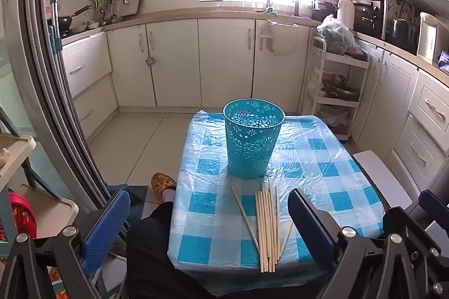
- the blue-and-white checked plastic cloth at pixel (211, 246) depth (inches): 12.8
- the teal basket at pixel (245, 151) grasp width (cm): 11.2
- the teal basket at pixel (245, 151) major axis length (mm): 190
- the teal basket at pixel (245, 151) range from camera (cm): 41.3
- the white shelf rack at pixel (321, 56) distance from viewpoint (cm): 91.8
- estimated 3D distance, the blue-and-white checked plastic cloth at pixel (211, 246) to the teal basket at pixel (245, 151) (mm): 207
